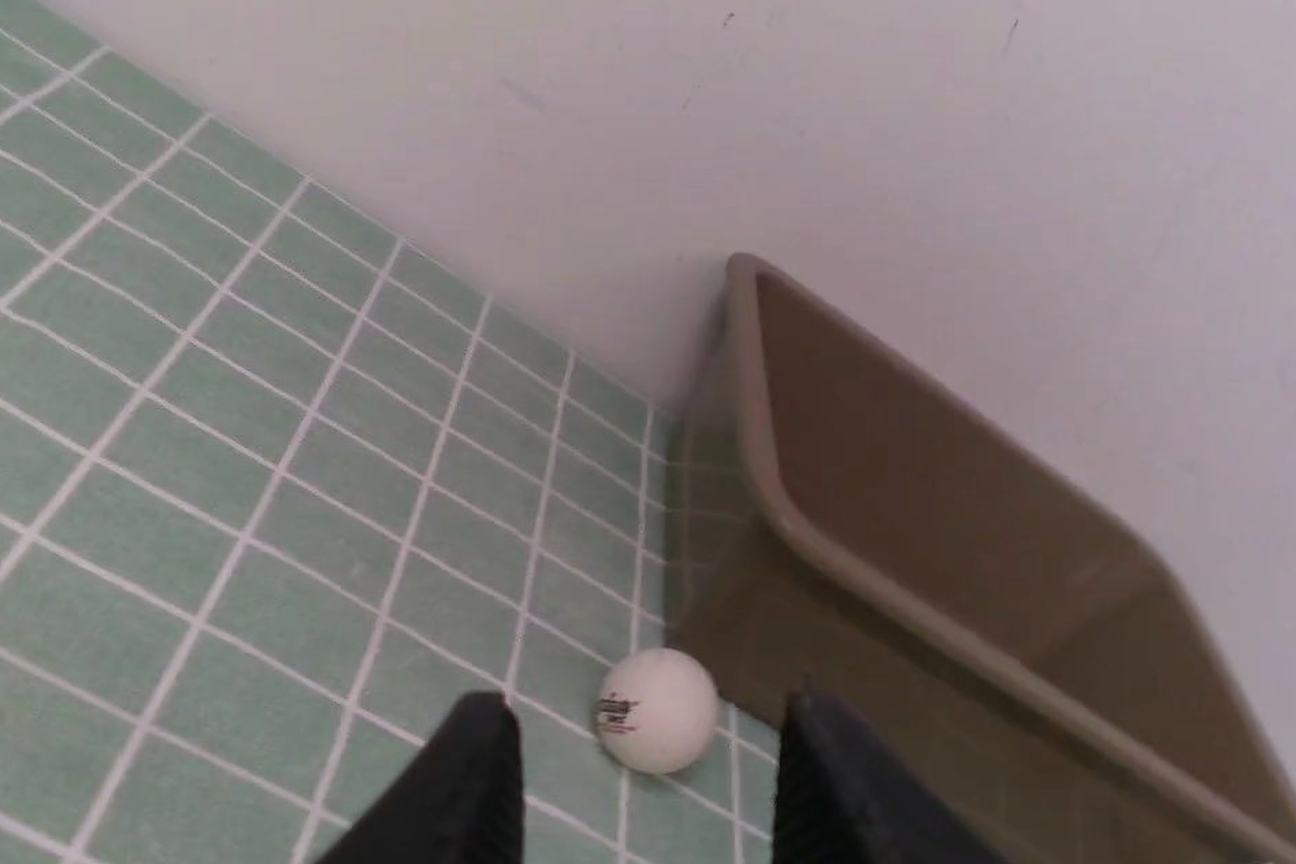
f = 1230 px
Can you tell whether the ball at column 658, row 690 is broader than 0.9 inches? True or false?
True.
